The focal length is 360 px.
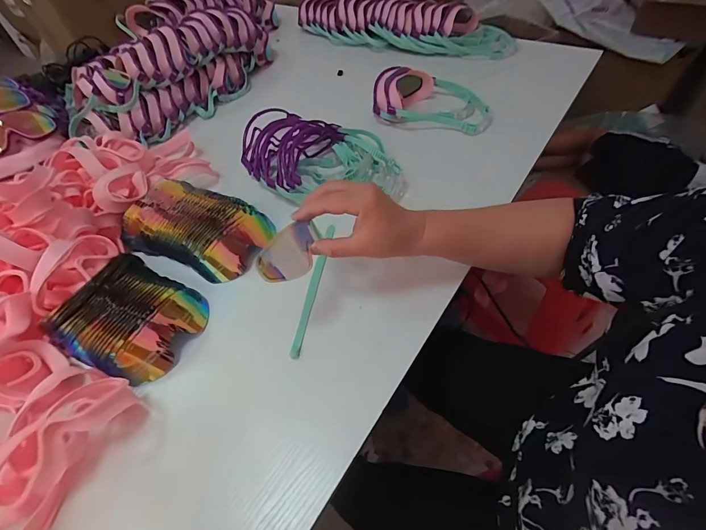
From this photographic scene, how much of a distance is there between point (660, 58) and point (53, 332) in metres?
2.261

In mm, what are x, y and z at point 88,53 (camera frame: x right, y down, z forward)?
(-669, -535, 908)

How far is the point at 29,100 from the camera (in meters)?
0.660

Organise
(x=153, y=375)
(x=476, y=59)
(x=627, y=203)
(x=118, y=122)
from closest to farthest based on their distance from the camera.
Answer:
(x=627, y=203)
(x=153, y=375)
(x=118, y=122)
(x=476, y=59)

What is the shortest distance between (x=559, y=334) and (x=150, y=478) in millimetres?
1161

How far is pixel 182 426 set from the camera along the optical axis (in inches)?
15.55

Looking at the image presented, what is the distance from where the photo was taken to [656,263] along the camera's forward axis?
29.6 cm

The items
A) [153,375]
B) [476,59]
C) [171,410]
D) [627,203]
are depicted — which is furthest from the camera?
[476,59]

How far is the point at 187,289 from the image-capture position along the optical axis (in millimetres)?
466

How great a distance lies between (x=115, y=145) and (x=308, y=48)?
23.39 inches

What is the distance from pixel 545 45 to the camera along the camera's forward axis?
864mm

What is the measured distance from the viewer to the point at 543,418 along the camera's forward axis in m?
0.458

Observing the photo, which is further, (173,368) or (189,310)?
(189,310)

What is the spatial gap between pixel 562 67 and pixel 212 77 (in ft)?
2.695

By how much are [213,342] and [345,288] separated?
179 millimetres

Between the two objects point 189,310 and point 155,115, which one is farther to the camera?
point 155,115

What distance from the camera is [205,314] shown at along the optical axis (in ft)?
1.541

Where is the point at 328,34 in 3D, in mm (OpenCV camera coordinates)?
(-65, -622, 968)

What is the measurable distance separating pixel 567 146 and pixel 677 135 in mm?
432

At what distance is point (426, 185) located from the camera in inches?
40.02

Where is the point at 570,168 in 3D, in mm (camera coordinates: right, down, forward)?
(1039, -462, 1709)

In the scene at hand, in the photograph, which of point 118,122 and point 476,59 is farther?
point 476,59

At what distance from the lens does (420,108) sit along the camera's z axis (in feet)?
2.444
